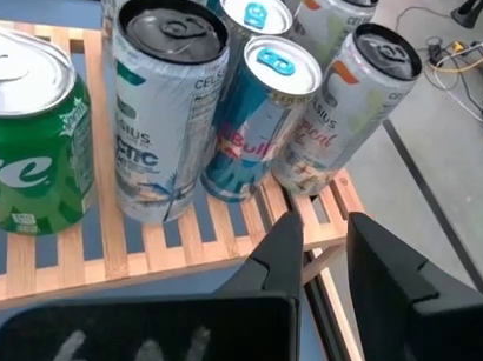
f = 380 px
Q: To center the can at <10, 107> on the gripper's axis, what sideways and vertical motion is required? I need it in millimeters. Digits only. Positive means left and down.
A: +137, -21
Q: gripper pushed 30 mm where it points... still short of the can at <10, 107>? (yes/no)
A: Yes.
